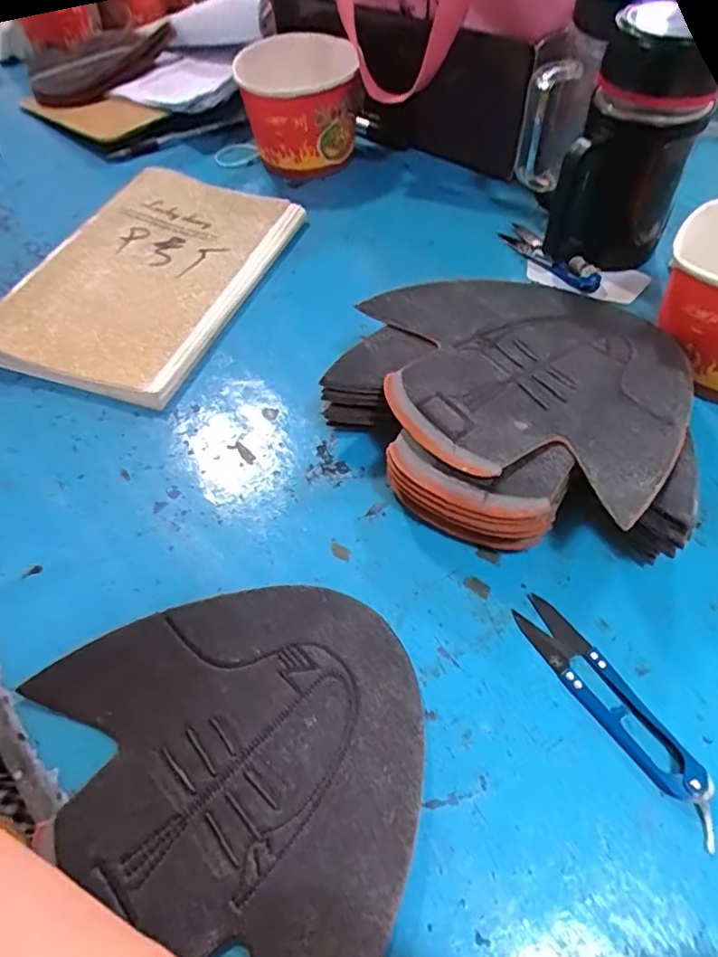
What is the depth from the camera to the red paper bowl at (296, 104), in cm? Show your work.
Edges: (296, 33), (296, 177)
Actual size across the line of sight ≈ 13.4 cm
Size in pixels = 177 − 33 = 144 px
Focal length ≈ 570 px
Distance = focal length × actual size / size in pixels = 570 × 13.4 / 144 = 53.0 cm
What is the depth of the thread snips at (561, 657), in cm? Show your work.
Edges: (513, 611), (714, 846)
Actual size across the line of sight ≈ 14.3 cm
Size in pixels = √((714 − 513)² + (846 − 611)²) = 309 px
Distance = focal length × actual size / size in pixels = 570 × 14.3 / 309 = 26.4 cm
